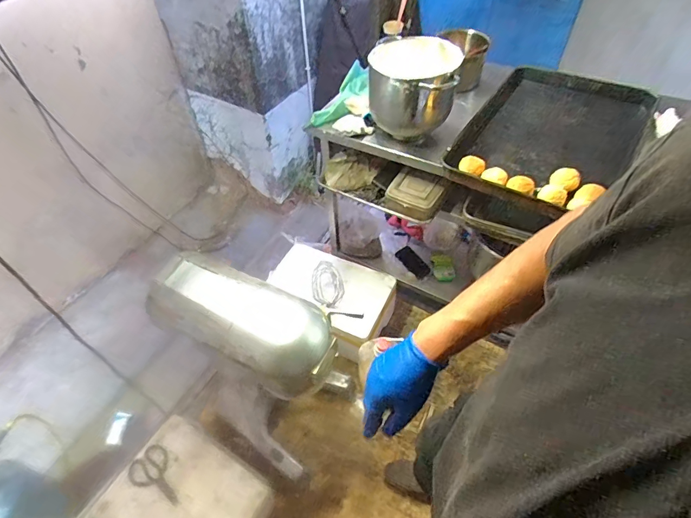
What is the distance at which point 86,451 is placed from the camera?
184.2cm

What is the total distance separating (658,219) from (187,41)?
236.0 cm

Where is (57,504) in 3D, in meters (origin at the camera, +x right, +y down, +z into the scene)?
(-1.273, 1.085, 1.705)

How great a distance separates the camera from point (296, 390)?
2.858 feet

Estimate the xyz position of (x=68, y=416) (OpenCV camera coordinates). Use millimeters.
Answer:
(-1604, 912, 2242)

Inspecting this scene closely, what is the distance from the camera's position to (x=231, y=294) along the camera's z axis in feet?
2.92

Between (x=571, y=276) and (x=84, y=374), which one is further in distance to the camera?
(x=84, y=374)

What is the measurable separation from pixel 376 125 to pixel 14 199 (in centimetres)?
207.7

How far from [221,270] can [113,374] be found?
190.6 centimetres

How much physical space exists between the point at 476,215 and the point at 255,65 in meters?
1.52

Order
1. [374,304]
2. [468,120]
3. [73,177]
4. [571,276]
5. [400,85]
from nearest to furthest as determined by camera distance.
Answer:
[571,276] → [400,85] → [468,120] → [374,304] → [73,177]

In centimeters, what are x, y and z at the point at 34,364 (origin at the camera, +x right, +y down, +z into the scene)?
(-172.5, 58.6, 213.6)

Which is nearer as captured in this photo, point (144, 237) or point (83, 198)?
point (83, 198)

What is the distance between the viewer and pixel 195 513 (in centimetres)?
106.6

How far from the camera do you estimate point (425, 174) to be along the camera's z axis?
1.16 m

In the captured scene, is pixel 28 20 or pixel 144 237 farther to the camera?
pixel 144 237

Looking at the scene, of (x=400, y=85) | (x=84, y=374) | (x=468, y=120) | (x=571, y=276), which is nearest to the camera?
(x=571, y=276)

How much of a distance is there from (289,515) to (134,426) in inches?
49.28

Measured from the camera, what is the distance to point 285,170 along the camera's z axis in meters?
2.64

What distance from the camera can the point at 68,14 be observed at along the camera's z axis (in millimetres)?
1736

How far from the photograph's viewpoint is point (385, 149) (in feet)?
3.74

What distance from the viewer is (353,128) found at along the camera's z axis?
114.3cm

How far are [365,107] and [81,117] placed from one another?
1798mm
